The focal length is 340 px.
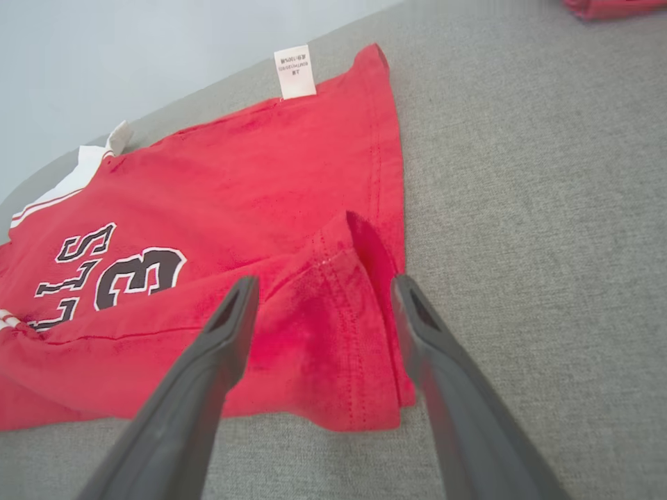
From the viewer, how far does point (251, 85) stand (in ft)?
1.002

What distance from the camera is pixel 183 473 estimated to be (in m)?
0.062

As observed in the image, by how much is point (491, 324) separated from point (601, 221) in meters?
0.060

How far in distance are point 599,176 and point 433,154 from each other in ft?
0.239

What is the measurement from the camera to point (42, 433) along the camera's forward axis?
189mm

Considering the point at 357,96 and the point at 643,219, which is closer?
the point at 643,219

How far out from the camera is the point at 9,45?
0.569 meters

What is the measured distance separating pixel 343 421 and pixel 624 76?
20.6cm

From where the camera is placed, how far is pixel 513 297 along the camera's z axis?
0.129 m

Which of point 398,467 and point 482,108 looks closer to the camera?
point 398,467

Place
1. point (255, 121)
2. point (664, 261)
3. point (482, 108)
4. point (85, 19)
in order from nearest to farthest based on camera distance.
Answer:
point (664, 261) < point (482, 108) < point (255, 121) < point (85, 19)

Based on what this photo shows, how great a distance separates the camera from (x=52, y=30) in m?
0.538

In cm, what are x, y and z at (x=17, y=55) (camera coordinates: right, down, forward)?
(-56.8, -35.0, 58.5)

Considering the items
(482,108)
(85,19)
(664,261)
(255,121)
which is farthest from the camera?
(85,19)

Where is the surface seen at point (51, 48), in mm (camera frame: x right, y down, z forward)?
(-487, -347, 566)

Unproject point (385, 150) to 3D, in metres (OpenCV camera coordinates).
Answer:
(0.029, -0.054, 0.185)

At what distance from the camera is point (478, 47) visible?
211mm

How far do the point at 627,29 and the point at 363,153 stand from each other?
0.159 metres

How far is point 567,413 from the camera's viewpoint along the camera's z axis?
0.351 ft

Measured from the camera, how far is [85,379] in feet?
0.555

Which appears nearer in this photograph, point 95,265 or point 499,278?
point 499,278

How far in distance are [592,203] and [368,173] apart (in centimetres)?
10.0
